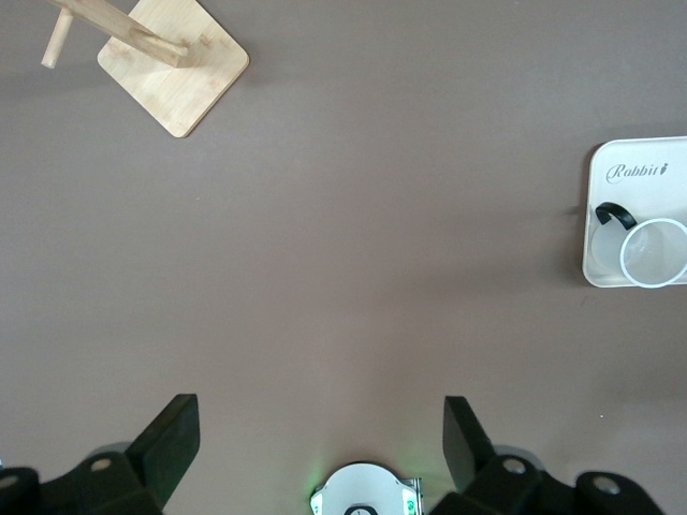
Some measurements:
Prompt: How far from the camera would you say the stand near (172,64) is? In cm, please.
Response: 56.6

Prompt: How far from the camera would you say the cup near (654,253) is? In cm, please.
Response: 60.4

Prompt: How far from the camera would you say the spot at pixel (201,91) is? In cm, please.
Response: 59.6

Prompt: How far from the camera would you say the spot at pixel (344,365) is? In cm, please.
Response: 69.3

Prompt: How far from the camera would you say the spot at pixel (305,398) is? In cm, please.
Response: 70.8

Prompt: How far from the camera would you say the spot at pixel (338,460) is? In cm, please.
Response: 73.4

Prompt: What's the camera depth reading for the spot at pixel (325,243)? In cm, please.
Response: 64.8

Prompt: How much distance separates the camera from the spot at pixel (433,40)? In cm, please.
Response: 58.1

